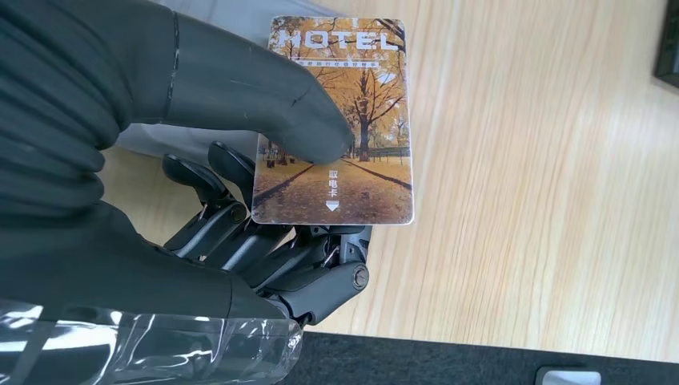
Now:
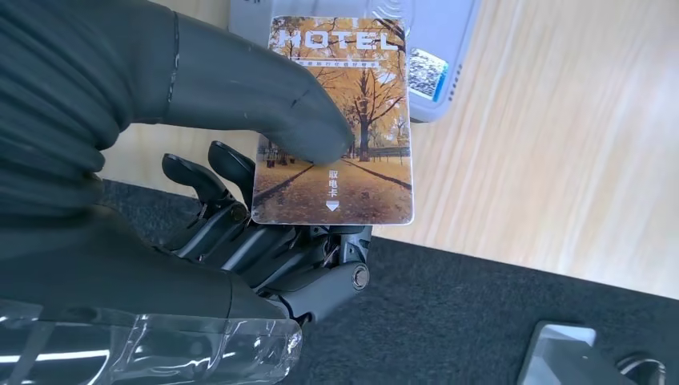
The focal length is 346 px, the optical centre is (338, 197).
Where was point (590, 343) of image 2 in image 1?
out of view
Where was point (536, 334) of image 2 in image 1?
[539, 381]
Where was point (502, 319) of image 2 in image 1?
[500, 369]
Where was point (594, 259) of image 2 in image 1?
[570, 327]
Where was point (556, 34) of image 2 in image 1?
[490, 88]
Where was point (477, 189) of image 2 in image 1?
[423, 262]
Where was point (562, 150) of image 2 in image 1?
[515, 208]
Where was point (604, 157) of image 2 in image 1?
[563, 212]
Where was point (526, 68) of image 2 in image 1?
[462, 125]
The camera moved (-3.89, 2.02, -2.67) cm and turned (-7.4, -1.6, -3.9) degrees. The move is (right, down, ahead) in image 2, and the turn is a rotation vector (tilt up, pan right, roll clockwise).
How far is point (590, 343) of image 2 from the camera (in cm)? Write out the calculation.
Same point in image 1: out of view, so can't triangulate
Depth by eye ≈ 108.0 cm
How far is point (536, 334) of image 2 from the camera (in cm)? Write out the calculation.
Same point in image 1: (539, 381)
Lens distortion: small
With the camera's turn undone = (539, 381) rotated by (7.4, 1.6, 3.9) degrees = (529, 342)
Shift in y = 342 - 334 = 8 px, too small to triangulate
Depth by eye ≈ 104.6 cm
